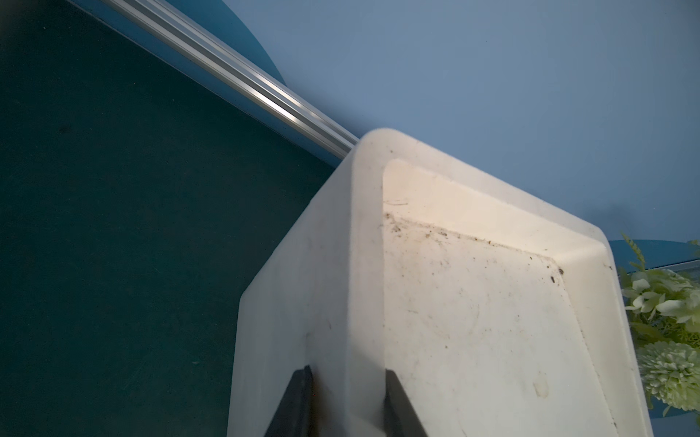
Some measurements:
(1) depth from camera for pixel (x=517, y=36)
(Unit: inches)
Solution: approx. 10.6in
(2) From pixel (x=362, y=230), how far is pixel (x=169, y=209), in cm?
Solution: approx. 30.3cm
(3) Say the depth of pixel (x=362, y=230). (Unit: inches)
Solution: approx. 3.8in
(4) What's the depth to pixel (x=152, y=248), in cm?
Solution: approx. 27.8cm
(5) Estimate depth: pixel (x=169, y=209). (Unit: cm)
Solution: approx. 30.0cm
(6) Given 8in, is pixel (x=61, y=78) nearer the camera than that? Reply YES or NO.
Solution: NO
